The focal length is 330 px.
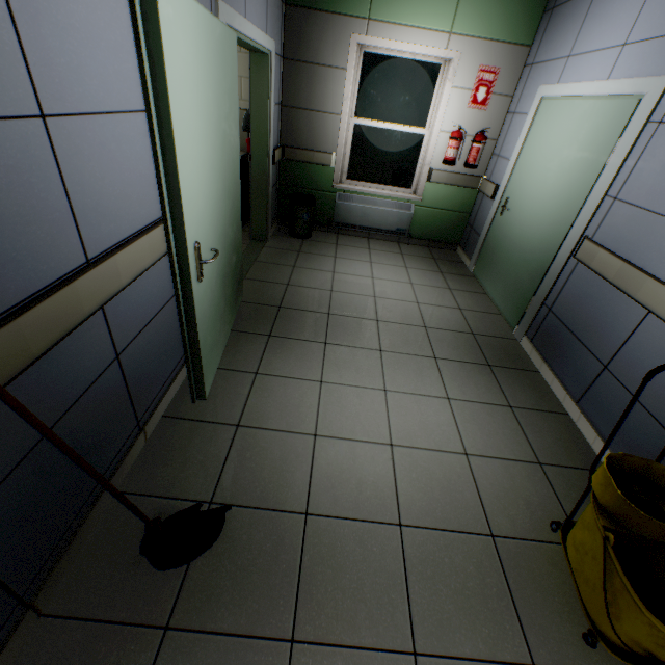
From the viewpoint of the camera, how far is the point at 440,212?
5168 mm

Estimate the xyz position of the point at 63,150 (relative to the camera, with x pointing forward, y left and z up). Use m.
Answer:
(1.13, 0.91, 0.62)

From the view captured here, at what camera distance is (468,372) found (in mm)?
2900

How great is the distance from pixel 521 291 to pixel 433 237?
2206mm

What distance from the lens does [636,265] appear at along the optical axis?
7.38ft

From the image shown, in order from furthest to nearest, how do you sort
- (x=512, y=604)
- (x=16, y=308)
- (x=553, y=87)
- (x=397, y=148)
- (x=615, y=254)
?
1. (x=397, y=148)
2. (x=553, y=87)
3. (x=615, y=254)
4. (x=512, y=604)
5. (x=16, y=308)

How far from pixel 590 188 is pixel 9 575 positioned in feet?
13.6

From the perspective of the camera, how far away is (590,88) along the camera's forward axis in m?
2.88

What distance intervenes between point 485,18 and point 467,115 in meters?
0.96

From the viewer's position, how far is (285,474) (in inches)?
75.2

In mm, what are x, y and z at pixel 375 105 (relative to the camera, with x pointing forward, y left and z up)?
(4574, -593, 3123)

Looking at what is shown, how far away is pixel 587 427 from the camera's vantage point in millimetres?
2439

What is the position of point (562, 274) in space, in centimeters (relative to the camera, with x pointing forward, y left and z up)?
(295, -204, 51)

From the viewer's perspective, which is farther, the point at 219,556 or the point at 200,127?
the point at 200,127

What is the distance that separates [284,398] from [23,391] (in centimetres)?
147

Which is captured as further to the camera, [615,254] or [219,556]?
[615,254]

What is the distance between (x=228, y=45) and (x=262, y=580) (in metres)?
2.95

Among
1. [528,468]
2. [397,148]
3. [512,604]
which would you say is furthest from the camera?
[397,148]

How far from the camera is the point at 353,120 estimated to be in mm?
4621

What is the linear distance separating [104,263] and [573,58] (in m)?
4.43

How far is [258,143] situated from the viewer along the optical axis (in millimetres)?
3977

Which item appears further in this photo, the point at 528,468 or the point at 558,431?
the point at 558,431

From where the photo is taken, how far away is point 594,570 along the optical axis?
57.1 inches
